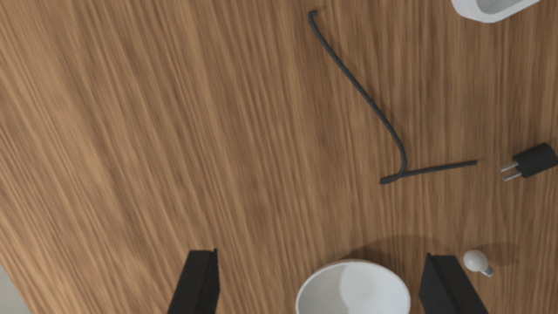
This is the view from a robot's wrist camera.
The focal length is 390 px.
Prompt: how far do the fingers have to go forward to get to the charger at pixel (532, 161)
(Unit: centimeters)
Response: 27.7 cm

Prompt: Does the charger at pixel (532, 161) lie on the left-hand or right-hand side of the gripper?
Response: right

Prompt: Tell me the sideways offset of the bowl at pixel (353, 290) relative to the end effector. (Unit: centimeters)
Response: right 7.6 cm

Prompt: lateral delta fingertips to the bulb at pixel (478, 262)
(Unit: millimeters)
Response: right 211 mm

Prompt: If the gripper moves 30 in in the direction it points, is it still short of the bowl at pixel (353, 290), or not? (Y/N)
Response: N

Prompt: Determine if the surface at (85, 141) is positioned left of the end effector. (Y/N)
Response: Y

